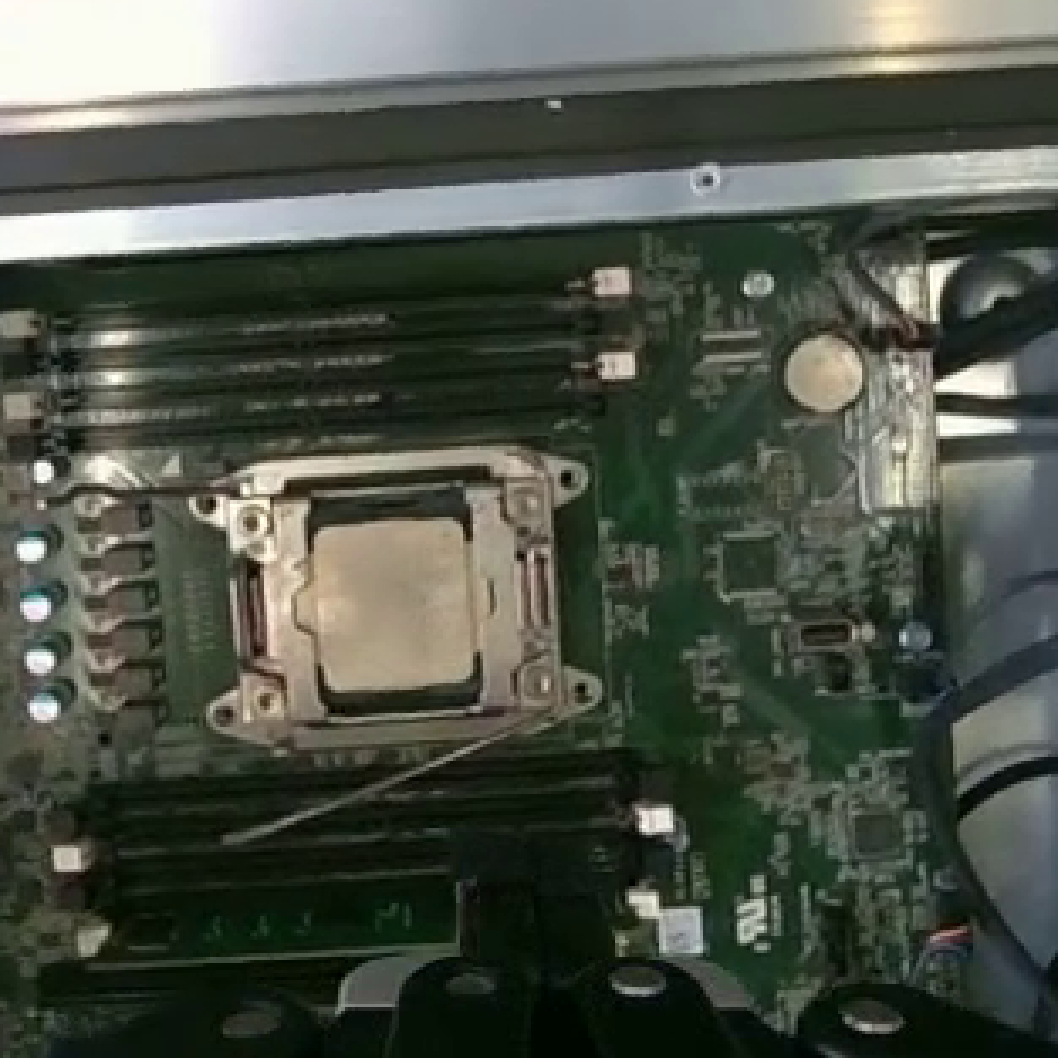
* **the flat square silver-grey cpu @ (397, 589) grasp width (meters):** 0.041
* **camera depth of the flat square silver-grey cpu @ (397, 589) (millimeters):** 345
